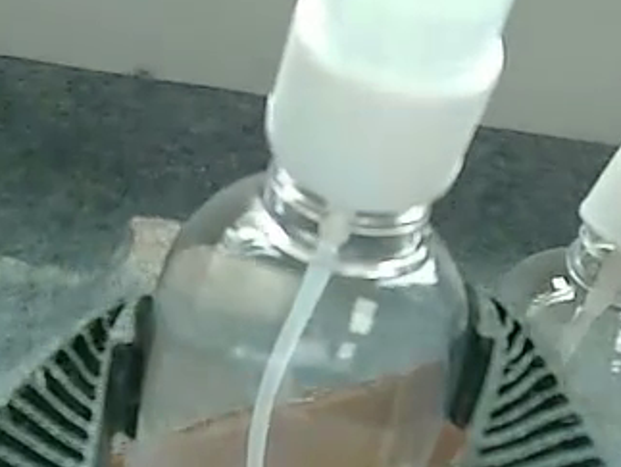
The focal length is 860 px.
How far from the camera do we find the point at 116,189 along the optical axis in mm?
318

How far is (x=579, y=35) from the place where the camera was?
0.377 metres

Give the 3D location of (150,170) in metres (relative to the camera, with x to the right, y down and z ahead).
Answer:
(-0.061, -0.024, 0.330)

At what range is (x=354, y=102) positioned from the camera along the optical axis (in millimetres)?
83

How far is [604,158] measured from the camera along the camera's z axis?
0.401 metres

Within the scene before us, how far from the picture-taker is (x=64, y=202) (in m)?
0.307

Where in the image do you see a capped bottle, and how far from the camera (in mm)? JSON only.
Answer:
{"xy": [302, 396], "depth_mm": 104}

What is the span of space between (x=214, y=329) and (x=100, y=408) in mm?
16

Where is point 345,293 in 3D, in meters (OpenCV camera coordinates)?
(0.004, 0.007, 0.099)

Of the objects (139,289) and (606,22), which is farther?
(606,22)

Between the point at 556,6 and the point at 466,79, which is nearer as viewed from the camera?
the point at 466,79

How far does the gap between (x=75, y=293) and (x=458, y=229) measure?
14.8 centimetres

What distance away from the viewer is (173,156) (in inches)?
13.36

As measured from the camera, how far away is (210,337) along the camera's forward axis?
106 millimetres

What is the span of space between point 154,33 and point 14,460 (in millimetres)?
303

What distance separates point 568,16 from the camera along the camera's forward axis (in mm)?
371

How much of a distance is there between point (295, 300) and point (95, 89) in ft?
0.945
